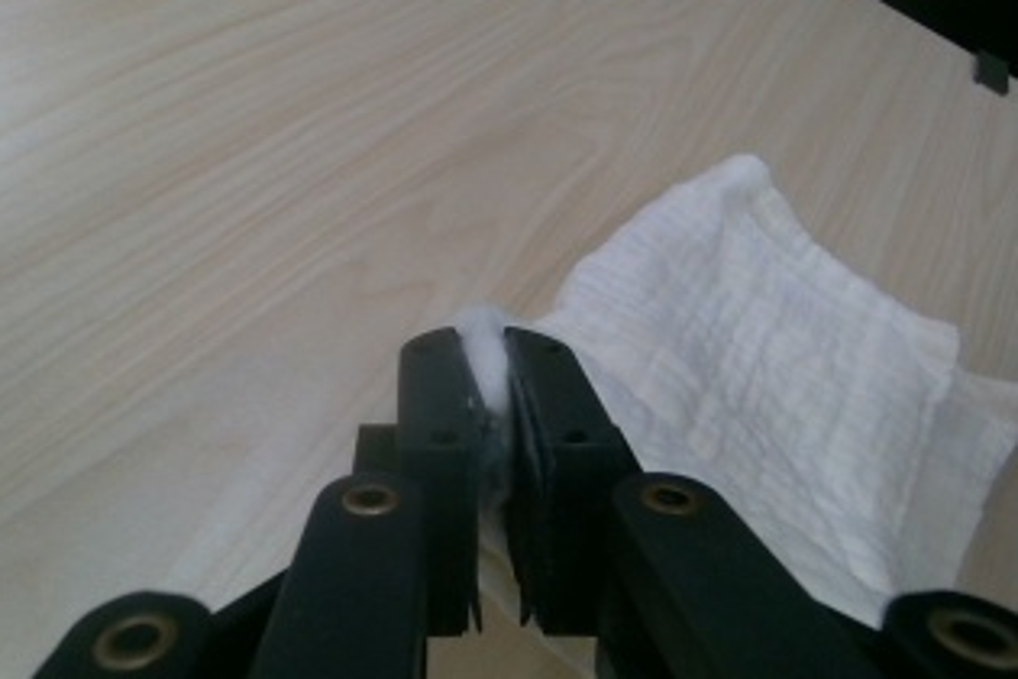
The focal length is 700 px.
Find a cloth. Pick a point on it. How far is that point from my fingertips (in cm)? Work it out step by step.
Where the fingertips would meet: at (473, 389), depth ≈ 11.4 cm
Cloth: at (786, 392), depth ≈ 23.7 cm
Forward = object depth - fingertip depth = 23.7 - 11.4 = 12.3 cm
Right of the fingertips ≈ 11.7 cm
Down from the fingertips ≈ 0.9 cm
Total distance = sqrt(forward^2 + right^2 + down^2) = sqrt(12.3^2 + 11.7^2 + 0.9^2) = 17.0 cm
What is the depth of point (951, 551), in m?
0.221
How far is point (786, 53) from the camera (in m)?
0.385
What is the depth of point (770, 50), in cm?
38.4
